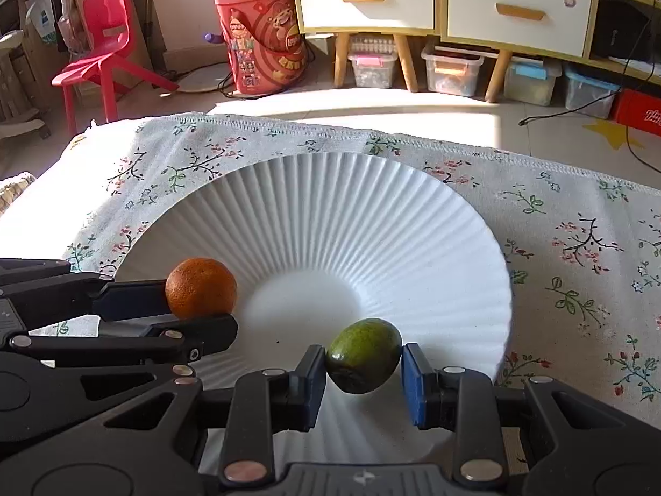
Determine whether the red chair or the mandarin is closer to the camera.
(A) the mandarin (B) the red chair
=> A
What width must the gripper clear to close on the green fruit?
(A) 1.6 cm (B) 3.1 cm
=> B
